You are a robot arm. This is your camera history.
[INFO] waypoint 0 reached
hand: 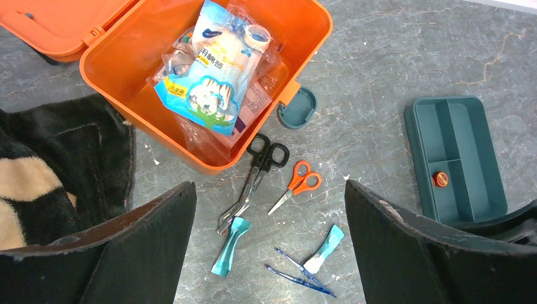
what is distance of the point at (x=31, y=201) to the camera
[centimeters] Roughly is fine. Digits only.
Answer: 21
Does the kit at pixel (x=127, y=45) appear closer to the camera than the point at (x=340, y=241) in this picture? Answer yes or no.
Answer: Yes
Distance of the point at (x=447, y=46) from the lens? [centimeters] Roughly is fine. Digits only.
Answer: 52
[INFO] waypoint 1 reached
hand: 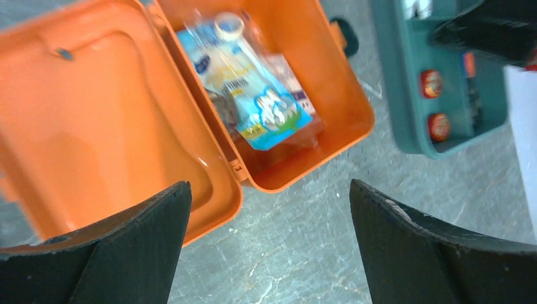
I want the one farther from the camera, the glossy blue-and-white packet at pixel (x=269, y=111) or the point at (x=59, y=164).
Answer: glossy blue-and-white packet at pixel (x=269, y=111)
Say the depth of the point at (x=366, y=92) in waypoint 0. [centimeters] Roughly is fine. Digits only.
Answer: 45
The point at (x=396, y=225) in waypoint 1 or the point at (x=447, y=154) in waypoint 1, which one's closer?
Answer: point at (x=396, y=225) in waypoint 1
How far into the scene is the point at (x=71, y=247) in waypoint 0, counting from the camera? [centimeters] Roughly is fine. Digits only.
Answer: 7
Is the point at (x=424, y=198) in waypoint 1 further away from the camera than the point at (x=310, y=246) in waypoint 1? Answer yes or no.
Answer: Yes
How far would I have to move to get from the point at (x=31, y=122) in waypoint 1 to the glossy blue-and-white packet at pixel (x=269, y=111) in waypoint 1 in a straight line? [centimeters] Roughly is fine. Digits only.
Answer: 22
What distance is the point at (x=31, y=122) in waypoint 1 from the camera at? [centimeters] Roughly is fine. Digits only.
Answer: 23
